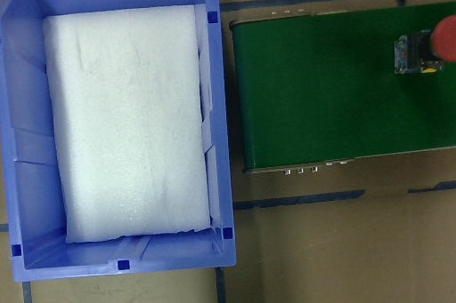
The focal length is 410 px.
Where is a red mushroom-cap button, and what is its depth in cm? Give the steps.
Pixel: (443, 51)
Edge pixels: (443, 19), (443, 59)
Apparent span = 59 − 19 = 40 px
Real span ≈ 3.6 cm
Distance = focal length × real span / apparent span = 410 × 3.6 / 40 = 36.9 cm
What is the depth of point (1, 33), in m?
0.380
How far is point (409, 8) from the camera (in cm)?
44.1
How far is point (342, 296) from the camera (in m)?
0.525
